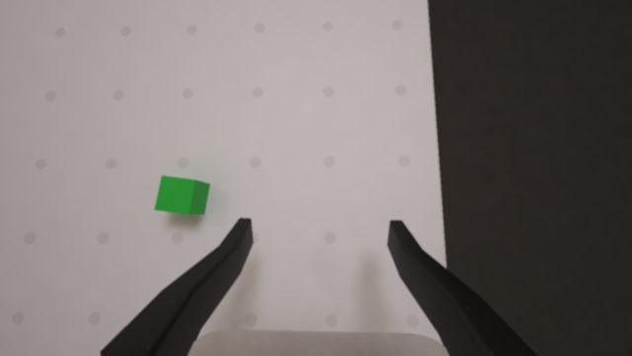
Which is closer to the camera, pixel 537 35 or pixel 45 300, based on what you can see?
pixel 45 300

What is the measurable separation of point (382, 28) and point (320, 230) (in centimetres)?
16.5

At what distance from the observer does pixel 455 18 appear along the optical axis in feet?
3.937

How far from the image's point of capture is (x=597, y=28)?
1174mm

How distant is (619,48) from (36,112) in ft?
6.249

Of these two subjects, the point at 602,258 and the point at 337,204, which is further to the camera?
the point at 602,258

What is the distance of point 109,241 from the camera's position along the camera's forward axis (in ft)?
0.621

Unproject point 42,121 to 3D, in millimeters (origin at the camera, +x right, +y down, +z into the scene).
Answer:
(-213, -44, 204)

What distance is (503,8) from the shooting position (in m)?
1.200

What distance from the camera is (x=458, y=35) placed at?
118.8 centimetres

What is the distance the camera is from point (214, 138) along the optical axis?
7.79 inches

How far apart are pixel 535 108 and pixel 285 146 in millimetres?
1378

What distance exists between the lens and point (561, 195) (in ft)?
3.529

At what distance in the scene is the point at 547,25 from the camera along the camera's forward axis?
1.183 meters

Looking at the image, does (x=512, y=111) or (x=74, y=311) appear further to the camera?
(x=512, y=111)

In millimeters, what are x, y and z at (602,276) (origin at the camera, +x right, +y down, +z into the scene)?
(1129, 387, 1027)

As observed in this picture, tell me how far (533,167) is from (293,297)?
51.53 inches

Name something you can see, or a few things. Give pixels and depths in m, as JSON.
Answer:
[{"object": "cube", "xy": [182, 196], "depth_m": 0.169}]
